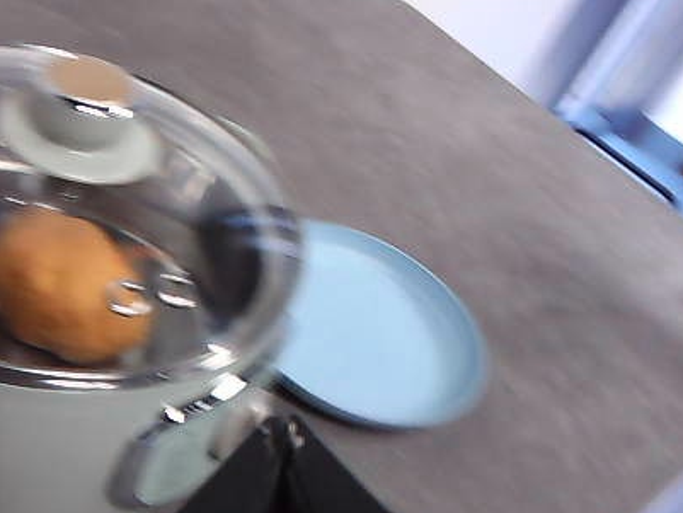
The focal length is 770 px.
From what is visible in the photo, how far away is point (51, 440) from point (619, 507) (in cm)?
41.2

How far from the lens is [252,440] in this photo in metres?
0.12

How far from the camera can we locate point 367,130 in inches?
32.85

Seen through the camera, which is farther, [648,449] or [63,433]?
[648,449]

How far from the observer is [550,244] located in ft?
2.62

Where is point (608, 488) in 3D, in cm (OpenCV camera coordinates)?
(18.8, 16.4, 55.8)

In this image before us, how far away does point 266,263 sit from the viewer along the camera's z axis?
0.40 m

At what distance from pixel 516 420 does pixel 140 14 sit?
22.59 inches

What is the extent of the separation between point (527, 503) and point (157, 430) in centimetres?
30.1

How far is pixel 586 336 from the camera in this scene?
69.8cm

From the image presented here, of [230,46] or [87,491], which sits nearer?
[87,491]

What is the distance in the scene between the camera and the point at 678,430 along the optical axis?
0.65 metres

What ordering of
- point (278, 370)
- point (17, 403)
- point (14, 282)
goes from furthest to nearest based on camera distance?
point (278, 370) → point (14, 282) → point (17, 403)

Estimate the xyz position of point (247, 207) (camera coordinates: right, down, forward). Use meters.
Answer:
(-0.052, -0.028, 0.429)

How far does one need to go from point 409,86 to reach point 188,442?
72.5 cm

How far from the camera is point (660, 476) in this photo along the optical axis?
0.59 m

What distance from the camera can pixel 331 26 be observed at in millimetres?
1021

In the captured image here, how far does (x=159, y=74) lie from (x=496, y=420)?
1.485ft

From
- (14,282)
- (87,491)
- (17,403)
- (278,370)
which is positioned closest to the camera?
(17,403)

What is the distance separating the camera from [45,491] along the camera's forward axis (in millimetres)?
304

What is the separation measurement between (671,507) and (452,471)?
178 mm

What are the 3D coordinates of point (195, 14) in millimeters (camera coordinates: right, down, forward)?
(-168, -277, 887)

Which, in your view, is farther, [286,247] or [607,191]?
[607,191]
